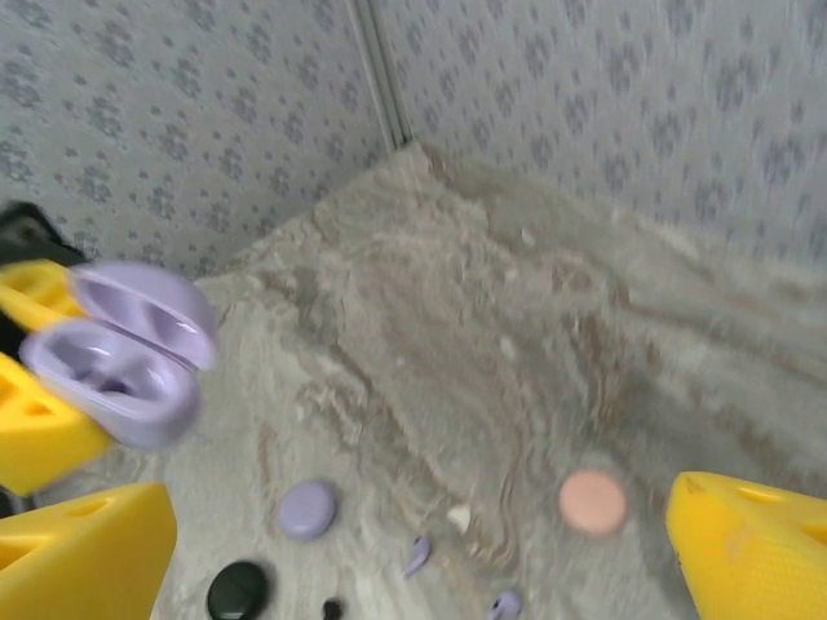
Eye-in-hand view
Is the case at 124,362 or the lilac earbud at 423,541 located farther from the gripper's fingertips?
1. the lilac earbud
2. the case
1
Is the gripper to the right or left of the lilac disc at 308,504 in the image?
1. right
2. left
1
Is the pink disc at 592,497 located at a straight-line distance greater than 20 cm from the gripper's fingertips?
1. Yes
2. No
1
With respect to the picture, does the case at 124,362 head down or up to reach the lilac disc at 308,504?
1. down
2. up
1
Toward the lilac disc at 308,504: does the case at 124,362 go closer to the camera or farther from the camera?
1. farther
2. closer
1
